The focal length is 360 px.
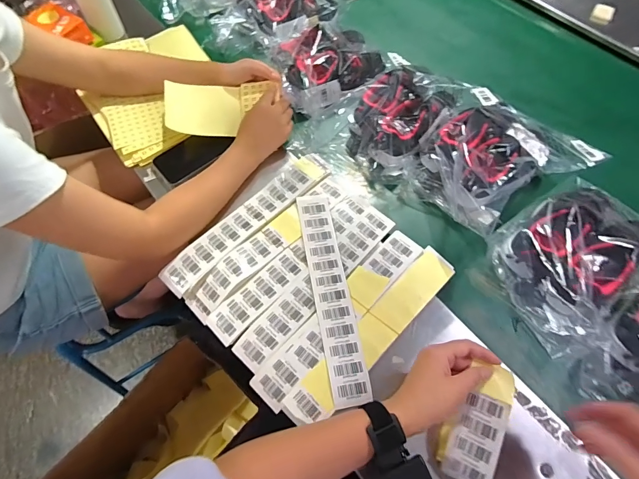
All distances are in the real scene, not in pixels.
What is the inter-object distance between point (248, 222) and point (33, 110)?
1025 mm

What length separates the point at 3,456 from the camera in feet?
3.203

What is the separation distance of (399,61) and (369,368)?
0.600 meters

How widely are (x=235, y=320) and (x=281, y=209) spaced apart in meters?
0.188

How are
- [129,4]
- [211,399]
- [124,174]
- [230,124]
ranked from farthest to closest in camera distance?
[211,399] > [129,4] > [124,174] > [230,124]

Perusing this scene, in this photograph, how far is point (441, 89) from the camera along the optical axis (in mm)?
645

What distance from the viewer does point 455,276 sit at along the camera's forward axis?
56.1 centimetres

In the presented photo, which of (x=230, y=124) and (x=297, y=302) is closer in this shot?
(x=297, y=302)

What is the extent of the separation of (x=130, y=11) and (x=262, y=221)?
663 mm

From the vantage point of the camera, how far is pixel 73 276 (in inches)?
23.88

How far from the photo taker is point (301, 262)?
0.548 meters

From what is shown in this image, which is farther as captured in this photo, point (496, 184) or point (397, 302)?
point (496, 184)

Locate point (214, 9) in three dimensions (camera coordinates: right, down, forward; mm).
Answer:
(-251, -550, 862)

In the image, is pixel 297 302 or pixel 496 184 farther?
pixel 496 184

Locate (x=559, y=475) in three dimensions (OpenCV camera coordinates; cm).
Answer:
(28.3, 27.8, 43.1)

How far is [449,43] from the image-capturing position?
2.922 feet

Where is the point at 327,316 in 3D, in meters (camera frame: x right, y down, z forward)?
(0.012, 0.108, 0.500)

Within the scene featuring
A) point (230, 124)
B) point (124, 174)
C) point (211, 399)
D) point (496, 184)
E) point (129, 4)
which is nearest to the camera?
point (496, 184)

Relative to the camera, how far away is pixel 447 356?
1.364 feet

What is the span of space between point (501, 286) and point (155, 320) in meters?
0.783

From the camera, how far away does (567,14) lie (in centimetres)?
88.8

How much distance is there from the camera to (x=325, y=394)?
45.4cm

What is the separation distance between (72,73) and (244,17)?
350 millimetres
